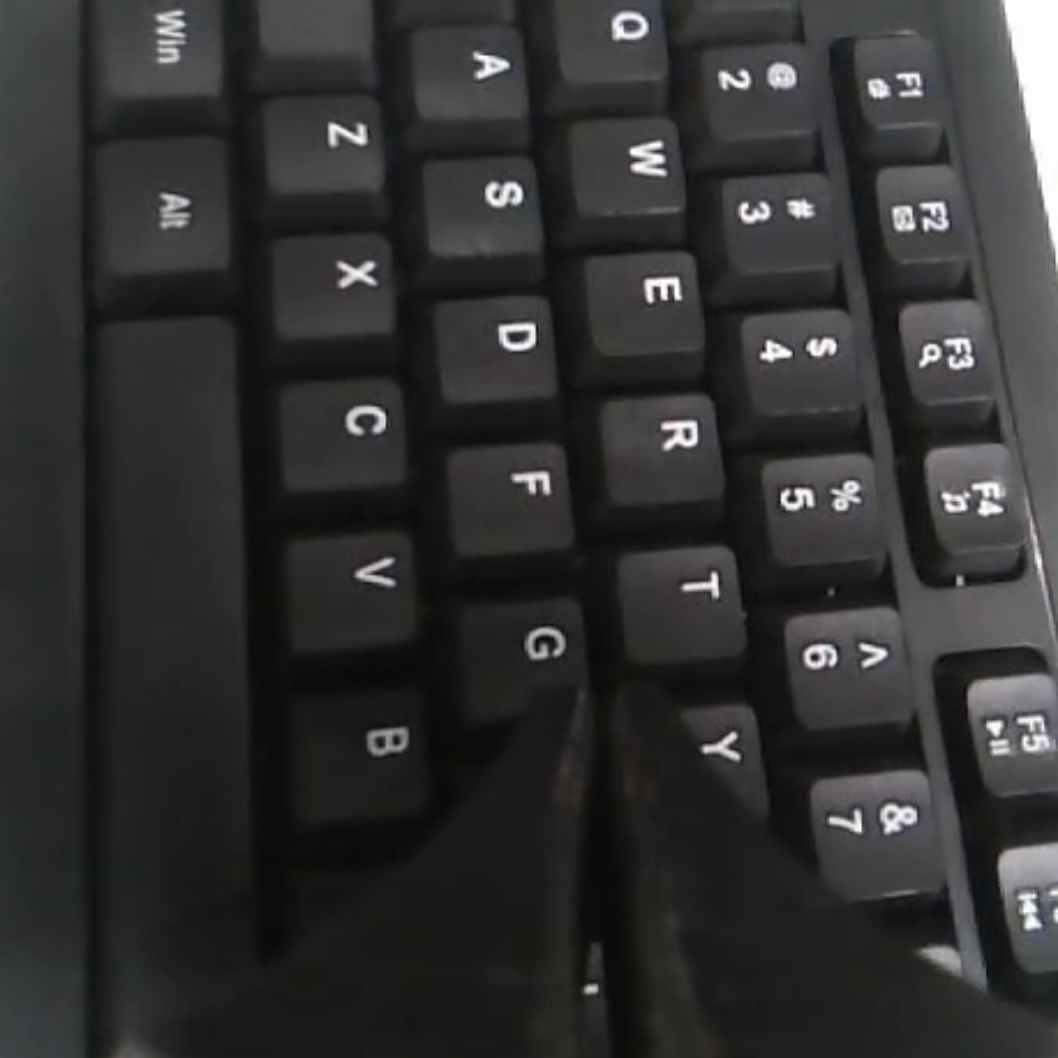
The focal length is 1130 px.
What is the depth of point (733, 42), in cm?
15.4
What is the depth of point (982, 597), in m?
0.140
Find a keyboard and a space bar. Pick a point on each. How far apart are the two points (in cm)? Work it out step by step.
Keyboard: at (426, 363), depth ≈ 13.9 cm
Space bar: at (174, 876), depth ≈ 12.3 cm
Offset in the image plane ≈ 6.2 cm
Depth offset = 13.9 - 12.3 = 1.6 cm
Straight-line distance = √(offset in the image plane² + depth offset²) = √(6.2² + 1.6²) = 6.4 cm
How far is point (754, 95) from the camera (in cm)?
15.0
